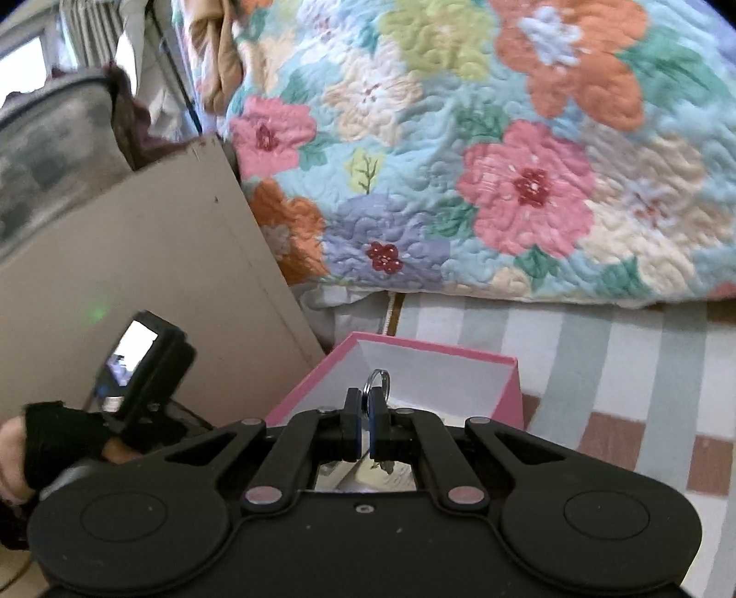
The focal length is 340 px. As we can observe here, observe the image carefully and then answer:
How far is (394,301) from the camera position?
0.504 metres

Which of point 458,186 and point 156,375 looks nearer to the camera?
point 156,375

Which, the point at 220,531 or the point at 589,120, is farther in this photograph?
the point at 589,120

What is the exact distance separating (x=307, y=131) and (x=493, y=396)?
0.397 meters

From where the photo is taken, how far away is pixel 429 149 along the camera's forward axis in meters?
0.335

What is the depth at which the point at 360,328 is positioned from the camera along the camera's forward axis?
1.748ft

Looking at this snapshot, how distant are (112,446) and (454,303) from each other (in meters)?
0.416

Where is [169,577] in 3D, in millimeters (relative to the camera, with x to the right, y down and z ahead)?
(-28, 37, 33)

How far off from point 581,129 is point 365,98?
0.822 feet

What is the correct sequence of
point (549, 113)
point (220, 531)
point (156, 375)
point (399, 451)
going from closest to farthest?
1. point (220, 531)
2. point (399, 451)
3. point (156, 375)
4. point (549, 113)

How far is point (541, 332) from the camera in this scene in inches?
14.85

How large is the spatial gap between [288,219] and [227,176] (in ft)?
0.355

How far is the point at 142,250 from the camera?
30.0 centimetres

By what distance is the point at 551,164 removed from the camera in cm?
29.2

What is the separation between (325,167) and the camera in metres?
0.401

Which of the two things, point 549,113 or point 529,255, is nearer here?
point 549,113

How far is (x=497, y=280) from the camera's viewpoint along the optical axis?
36.9cm

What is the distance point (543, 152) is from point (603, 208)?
0.086 m

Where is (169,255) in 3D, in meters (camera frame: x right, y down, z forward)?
(-0.207, -0.069, 0.323)

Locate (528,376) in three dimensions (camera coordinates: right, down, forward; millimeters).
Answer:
(198, 67, 373)

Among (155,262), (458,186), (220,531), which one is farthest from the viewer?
(458,186)

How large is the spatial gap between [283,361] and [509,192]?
346 mm

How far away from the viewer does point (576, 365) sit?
0.341 meters
